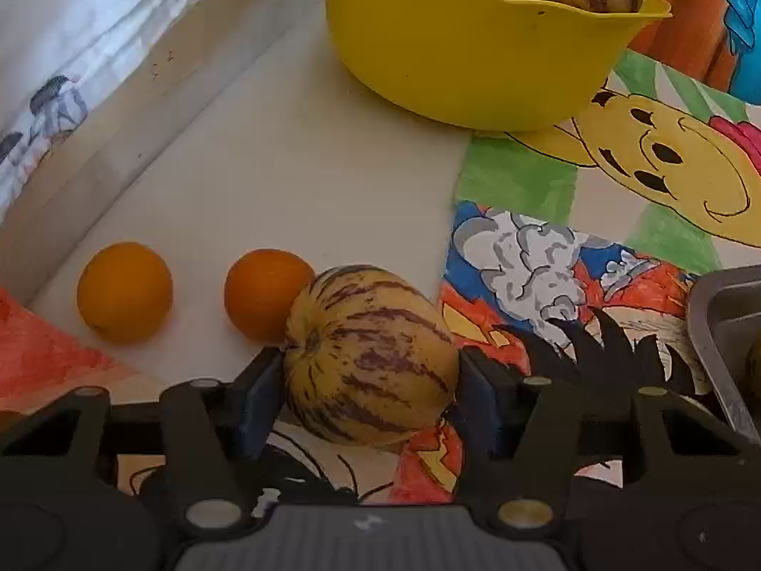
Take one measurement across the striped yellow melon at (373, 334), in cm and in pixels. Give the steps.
True span ≈ 4.8 cm
Endpoints: (357, 446), (383, 269)
Span in the image = √((383 − 357)² + (446 − 269)²) = 179 px
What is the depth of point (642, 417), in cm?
8.2
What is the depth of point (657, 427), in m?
0.077
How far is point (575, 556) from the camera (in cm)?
5.2
